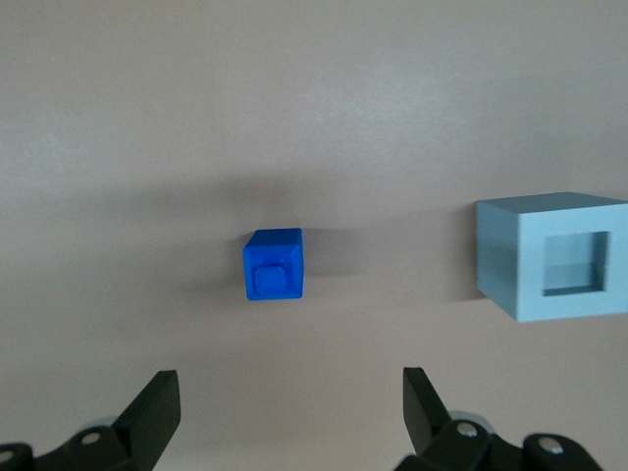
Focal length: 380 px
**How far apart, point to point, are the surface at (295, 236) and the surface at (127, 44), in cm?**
About 22.4cm, straight-line.

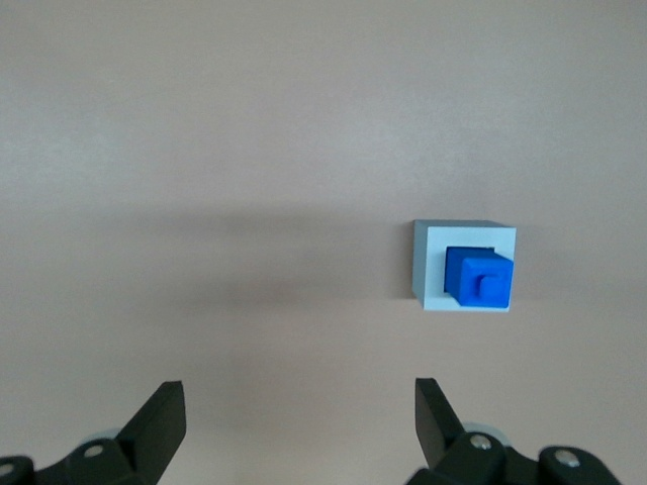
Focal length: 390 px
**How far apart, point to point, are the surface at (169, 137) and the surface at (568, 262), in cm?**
About 52.0cm, straight-line.

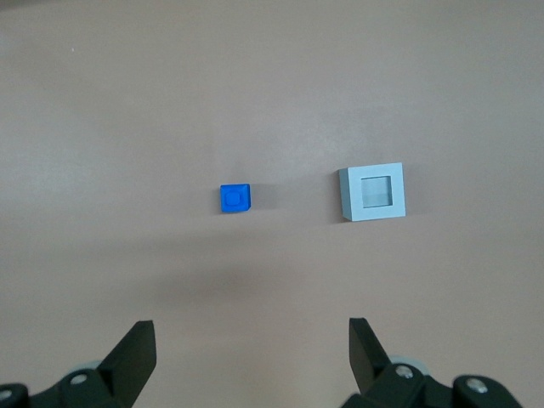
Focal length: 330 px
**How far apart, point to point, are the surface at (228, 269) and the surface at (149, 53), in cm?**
About 43.5cm, straight-line.

